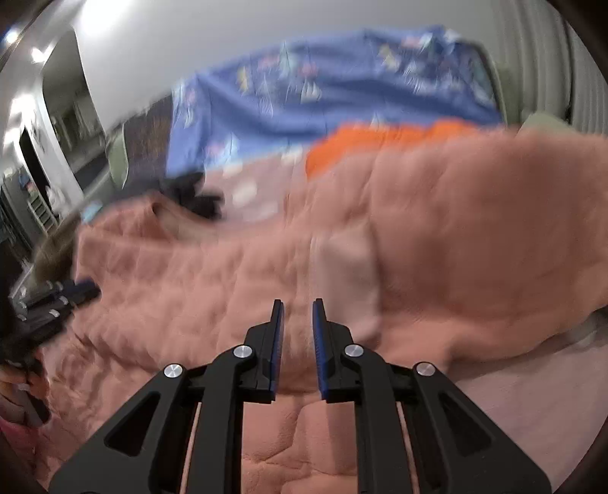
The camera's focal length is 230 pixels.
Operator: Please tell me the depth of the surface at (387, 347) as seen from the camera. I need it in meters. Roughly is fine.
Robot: 0.13 meters
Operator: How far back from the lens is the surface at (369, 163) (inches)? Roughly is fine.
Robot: 6 inches
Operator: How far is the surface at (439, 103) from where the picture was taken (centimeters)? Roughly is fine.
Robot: 63 centimeters
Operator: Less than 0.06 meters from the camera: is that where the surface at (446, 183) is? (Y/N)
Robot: N
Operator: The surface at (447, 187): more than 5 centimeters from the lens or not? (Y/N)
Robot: Y
